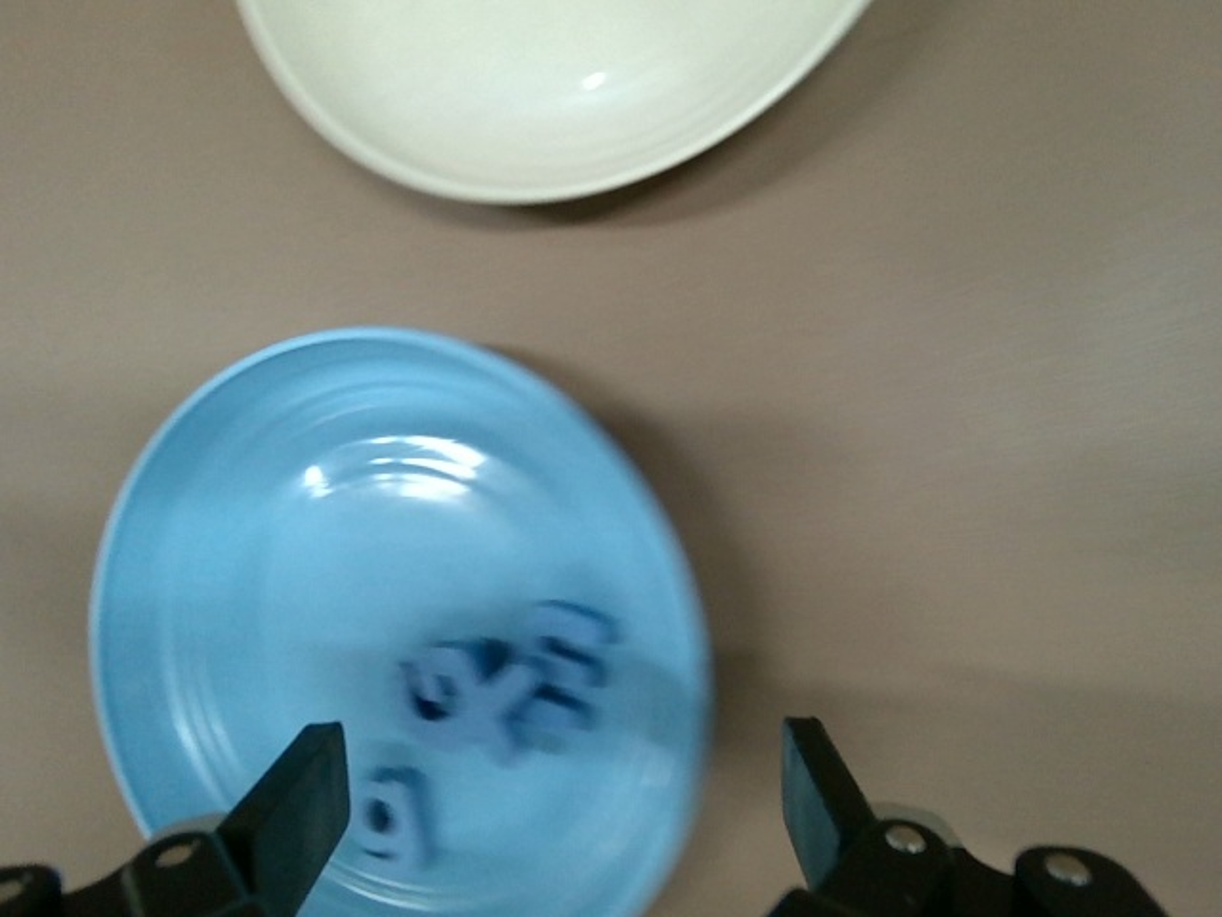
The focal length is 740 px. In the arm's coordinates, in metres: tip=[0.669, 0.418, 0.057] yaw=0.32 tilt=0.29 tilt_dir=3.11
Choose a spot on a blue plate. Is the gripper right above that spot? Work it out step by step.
Blue plate: pixel (358, 514)
Where the gripper would land: (624, 666)
Offset right in the picture ~ -0.089 m
Offset up in the picture ~ 0.042 m
Picture right, in the arm's axes = (cos(yaw), sin(yaw)) = (cos(0.32), sin(0.32)) = (0.949, 0.315)
Picture up, in the arm's axes = (-sin(yaw), cos(yaw)) = (-0.315, 0.949)
Move = offset right * picture right + offset up * picture up = -0.089 * (0.949, 0.315) + 0.042 * (-0.315, 0.949) = (-0.098, 0.012) m
Target = tip + move = (0.669, 0.418) + (-0.098, 0.012) = (0.571, 0.430) m
Distance to move = sqrt((-0.098)**2 + 0.012**2) = 0.099 m
Lined up (within 0.02 m)? 0.099 >= 0.02, so no
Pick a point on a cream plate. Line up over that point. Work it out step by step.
Cream plate: pixel (472, 100)
Where the gripper would land: (624, 666)
Offset right in the picture ~ -0.044 m
Offset up in the picture ~ 0.168 m
Picture right, in the arm's axes = (cos(yaw), sin(yaw)) = (cos(0.32), sin(0.32)) = (0.949, 0.315)
Picture up, in the arm's axes = (-sin(yaw), cos(yaw)) = (-0.315, 0.949)
Move = offset right * picture right + offset up * picture up = -0.044 * (0.949, 0.315) + 0.168 * (-0.315, 0.949) = (-0.095, 0.146) m
Target = tip + move = (0.669, 0.418) + (-0.095, 0.146) = (0.574, 0.564) m
Distance to move = sqrt((-0.095)**2 + 0.146**2) = 0.174 m
Lined up before the move (within 0.02 m)? 0.174 >= 0.02, so no
